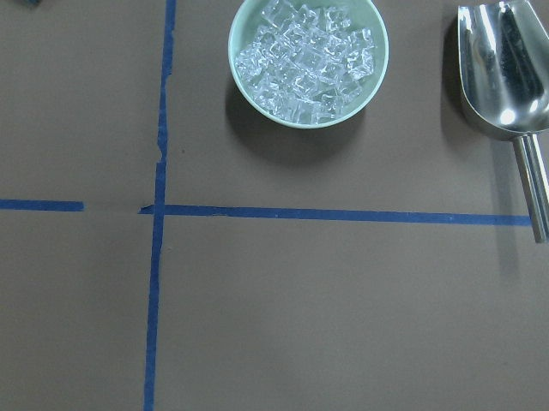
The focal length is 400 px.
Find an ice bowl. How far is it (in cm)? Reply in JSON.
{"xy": [309, 61], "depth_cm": 35.6}
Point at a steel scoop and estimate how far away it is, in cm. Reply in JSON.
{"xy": [506, 68], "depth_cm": 37.3}
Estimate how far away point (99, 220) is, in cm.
38.0
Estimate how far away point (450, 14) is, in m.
0.396
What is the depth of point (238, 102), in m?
0.388
